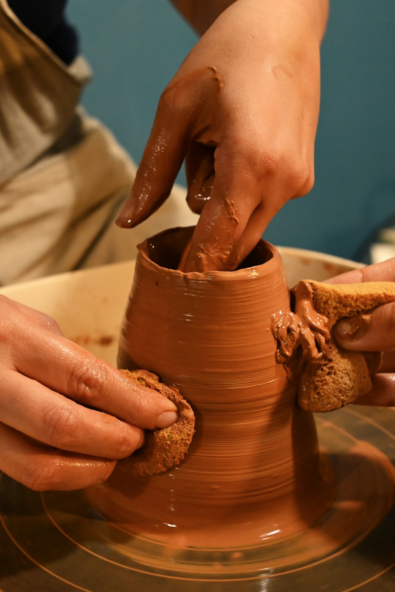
(1) is the clay pot rim near column 213, row 273 closer than 800 millimeters to the camera
Format: JSON
Solution: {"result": true}
(2) does the clay pot near column 226, row 399 sit further than 700 millimeters away from the lens
Format: JSON
Solution: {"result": false}
(3) What's the range from the camera to point column 280, row 119? In mm, please. Format: JSON
Solution: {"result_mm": 498}
(4) is the camera less than 230 millimeters away from the brown sponge near column 163, row 438
Format: JSON
Solution: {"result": false}
(5) how far between the clay pot near column 226, row 399 and the clay pot rim near column 213, row 273
In mm, please. Format: JSON
Solution: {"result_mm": 65}
(6) distance from camera to point column 242, row 480? In mm, please. Format: JSON
Solution: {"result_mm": 471}
(7) What is the true 3D distance from point column 258, row 75 to the brown sponge near column 163, row 438? In mm, please. Format: JSON
Solution: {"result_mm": 207}
